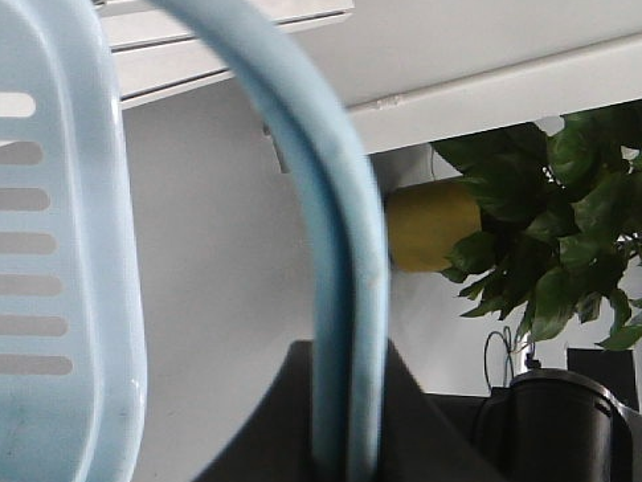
How far away does pixel (36, 278) sit from the point where this was shot? A rough figure will do.
Answer:
Roughly 25 cm
Pixel (209, 13) closer than pixel (91, 126)? Write 1 for yes and 0 for no.
Answer:
1
What's the distance from my viewpoint to pixel (383, 404)? A rough figure will do.
Answer:
Roughly 9 cm
Please report the distance between the lens and pixel (448, 464). A rough figure will do.
Answer:
Roughly 8 cm
